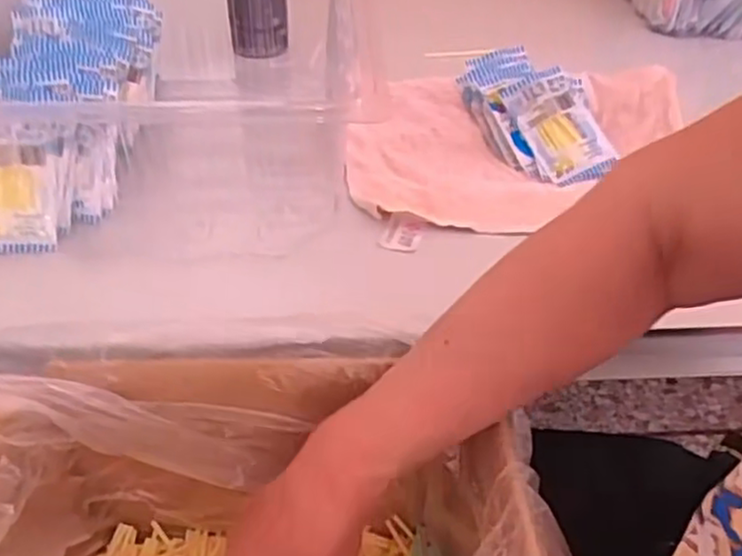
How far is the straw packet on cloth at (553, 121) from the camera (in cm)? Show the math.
Opposite edges: (533, 77), (586, 181)
Actual span ≈ 10.5 cm
Span in pixels = sqrt((586 - 533)^2 + (181 - 77)^2) = 117 px
Focal length ≈ 700 px
Depth = focal length * actual span / span in pixels = 700 * 10.5 / 117 = 62.8 cm
